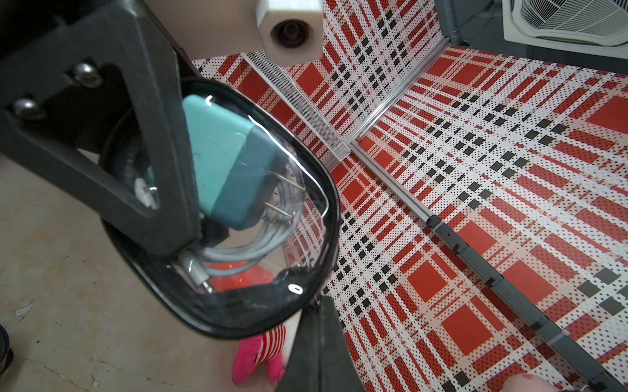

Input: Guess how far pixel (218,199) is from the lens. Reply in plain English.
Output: Its depth is about 0.089 meters.
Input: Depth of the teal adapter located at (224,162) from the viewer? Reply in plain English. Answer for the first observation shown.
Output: About 0.089 meters from the camera.
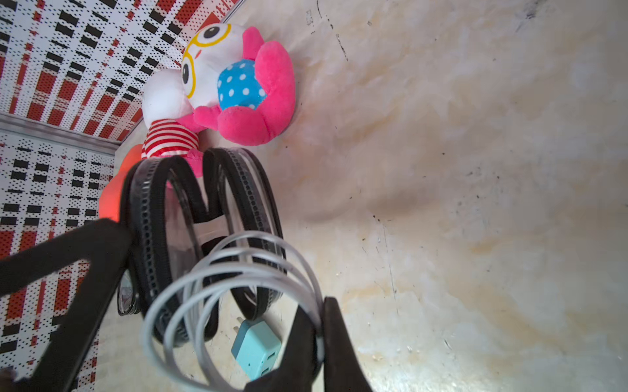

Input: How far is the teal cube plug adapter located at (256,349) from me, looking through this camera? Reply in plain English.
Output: I'd estimate 0.230 meters.
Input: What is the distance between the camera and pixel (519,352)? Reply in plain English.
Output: I'd say 0.145 meters.
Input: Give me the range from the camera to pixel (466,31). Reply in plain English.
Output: Roughly 0.191 meters from the viewpoint.
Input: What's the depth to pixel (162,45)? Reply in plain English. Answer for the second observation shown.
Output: Close to 0.506 meters.
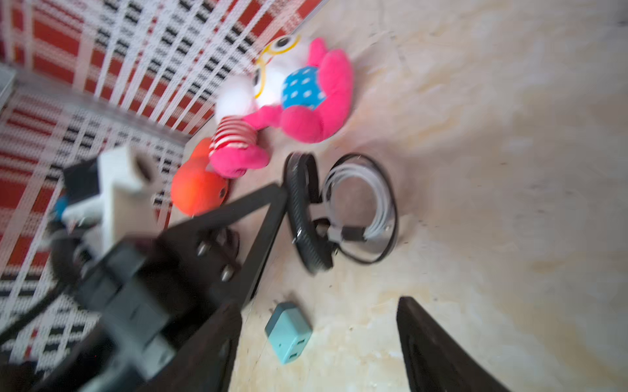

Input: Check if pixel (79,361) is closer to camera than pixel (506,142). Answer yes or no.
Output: Yes.
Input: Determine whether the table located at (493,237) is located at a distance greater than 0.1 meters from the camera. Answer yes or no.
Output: Yes.
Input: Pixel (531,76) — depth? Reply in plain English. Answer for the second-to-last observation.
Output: Roughly 0.162 meters from the viewpoint.
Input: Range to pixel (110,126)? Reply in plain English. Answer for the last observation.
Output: It's 0.689 meters away.
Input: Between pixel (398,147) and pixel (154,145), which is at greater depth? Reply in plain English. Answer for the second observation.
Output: Pixel (154,145) sits farther back.
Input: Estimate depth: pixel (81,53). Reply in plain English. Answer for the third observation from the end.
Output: Maybe 0.072 meters.
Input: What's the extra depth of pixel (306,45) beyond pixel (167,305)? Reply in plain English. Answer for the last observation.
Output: Pixel (306,45) is 0.210 meters farther back.
